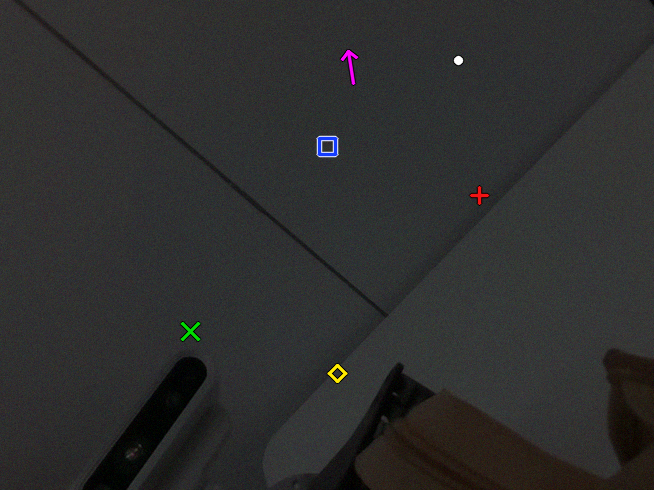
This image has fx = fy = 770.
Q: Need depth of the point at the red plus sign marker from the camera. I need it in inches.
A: 30.4
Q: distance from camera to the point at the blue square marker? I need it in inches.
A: 28.2
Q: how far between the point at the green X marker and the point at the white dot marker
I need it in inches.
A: 14.3
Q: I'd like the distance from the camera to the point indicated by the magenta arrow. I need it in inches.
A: 27.1
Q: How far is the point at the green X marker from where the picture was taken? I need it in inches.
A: 29.8
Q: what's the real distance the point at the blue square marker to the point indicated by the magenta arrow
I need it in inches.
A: 3.4
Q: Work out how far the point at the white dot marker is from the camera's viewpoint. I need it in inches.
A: 28.1
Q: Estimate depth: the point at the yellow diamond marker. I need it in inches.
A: 30.9
